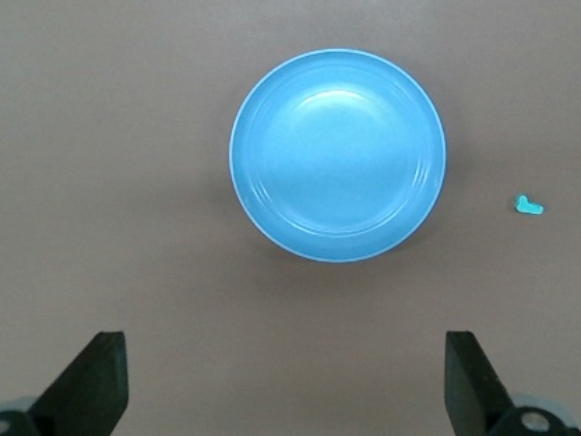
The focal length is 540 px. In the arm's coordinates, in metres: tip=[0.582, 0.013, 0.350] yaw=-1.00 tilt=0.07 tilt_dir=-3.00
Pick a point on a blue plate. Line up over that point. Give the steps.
Blue plate: at (337, 139)
Going straight down, the gripper lands at: (321, 148)
Error right in the picture ≈ 0.015 m
Error up in the picture ≈ 0.008 m
Picture right, in the arm's axes = (cos(yaw), sin(yaw)) = (cos(-1.00), sin(-1.00)) = (0.540, -0.841)
Picture up, in the arm's axes = (-sin(yaw), cos(yaw)) = (0.841, 0.540)
Move = error right × picture right + error up × picture up = 0.015 × (0.540, -0.841) + 0.008 × (0.841, 0.540) = (0.015, -0.008) m
Target = tip + move = (0.582, 0.013) + (0.015, -0.008) = (0.597, 0.005) m
Length of the move = √(0.015² + (-0.008)²) = 0.017 m
Lined up before the move (within 0.02 m)? 0.017 < 0.02, so yes
